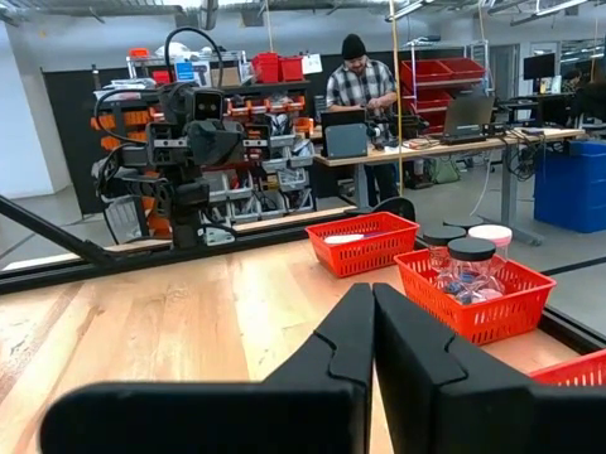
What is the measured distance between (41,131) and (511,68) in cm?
531.8

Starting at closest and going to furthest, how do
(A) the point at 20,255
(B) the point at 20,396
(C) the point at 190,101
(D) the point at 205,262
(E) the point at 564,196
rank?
(B) the point at 20,396, (C) the point at 190,101, (D) the point at 205,262, (E) the point at 564,196, (A) the point at 20,255

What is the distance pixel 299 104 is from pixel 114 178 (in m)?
1.607

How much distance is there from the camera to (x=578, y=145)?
8.849ft

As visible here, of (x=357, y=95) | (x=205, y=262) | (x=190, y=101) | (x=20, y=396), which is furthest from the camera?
(x=357, y=95)

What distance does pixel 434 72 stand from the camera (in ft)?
14.119

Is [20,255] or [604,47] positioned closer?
[20,255]

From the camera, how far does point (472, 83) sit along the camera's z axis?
432.5cm

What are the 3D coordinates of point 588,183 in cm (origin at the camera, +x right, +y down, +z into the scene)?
(189.9, -29.0, 257.7)

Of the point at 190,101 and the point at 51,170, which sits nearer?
the point at 190,101

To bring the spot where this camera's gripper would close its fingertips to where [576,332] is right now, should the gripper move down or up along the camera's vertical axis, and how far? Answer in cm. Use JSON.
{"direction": "down", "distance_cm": 8.0}

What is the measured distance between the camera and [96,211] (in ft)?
12.532

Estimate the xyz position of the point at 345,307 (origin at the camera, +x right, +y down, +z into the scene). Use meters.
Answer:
(0.009, 0.017, 0.088)

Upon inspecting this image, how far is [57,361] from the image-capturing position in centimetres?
48.0

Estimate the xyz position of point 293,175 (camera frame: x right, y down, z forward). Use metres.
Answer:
(-0.048, -0.292, 2.359)

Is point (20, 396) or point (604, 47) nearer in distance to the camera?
point (20, 396)

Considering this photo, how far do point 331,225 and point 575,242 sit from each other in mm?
2557

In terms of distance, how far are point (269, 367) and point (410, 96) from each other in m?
3.939

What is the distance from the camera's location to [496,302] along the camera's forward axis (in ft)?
1.231

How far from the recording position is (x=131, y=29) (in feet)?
15.142

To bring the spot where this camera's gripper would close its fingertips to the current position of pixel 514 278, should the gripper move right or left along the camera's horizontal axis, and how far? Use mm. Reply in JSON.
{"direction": "right", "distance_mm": 216}

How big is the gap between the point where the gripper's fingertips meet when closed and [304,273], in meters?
0.527

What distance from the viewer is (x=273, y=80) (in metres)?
2.267

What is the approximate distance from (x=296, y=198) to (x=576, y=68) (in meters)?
3.915

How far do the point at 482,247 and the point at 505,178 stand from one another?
2.775 meters

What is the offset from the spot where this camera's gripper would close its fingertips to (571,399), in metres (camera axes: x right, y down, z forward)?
(0.005, -0.005, -0.075)

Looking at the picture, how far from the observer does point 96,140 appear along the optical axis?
12.065ft
